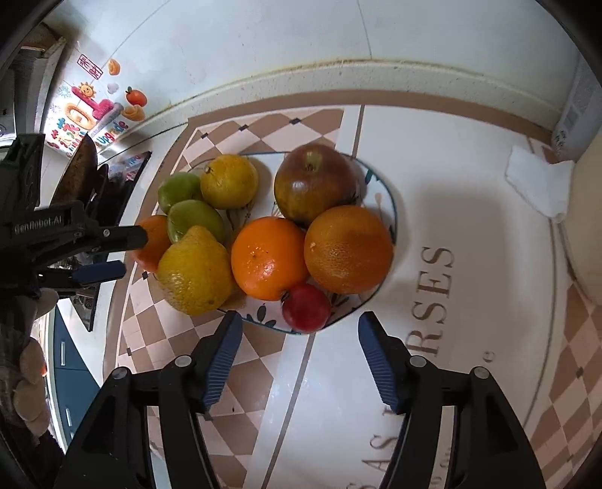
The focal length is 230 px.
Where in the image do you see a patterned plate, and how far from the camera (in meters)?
(389, 210), 0.165 meters

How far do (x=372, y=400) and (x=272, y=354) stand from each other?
96 millimetres

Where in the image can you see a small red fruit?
(306, 307)

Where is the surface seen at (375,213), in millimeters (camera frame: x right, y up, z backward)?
(61, 34, -176)

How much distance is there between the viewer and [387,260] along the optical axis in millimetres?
130

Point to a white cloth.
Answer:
(538, 184)

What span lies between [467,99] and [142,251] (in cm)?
43.1

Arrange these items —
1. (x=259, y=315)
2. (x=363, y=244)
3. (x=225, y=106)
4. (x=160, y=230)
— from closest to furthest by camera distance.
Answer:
(x=363, y=244), (x=259, y=315), (x=160, y=230), (x=225, y=106)

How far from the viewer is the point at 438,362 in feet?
0.473

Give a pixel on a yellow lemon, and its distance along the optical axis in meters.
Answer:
(195,270), 0.152 meters

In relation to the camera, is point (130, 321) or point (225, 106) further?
point (225, 106)

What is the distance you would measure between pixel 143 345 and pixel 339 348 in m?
0.263

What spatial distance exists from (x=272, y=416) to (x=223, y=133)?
1.240ft

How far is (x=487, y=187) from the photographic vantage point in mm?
164

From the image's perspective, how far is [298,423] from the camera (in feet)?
0.539

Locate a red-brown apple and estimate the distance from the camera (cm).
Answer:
(315, 184), 15.1 cm

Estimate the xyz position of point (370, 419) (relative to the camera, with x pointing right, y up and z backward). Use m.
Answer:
(0.058, -0.133, -0.147)

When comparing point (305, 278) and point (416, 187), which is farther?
point (416, 187)

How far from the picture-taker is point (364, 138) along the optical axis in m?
0.225

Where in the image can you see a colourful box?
(87, 116)

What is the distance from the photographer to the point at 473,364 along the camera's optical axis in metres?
0.132

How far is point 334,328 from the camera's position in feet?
0.594

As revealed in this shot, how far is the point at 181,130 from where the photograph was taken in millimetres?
377
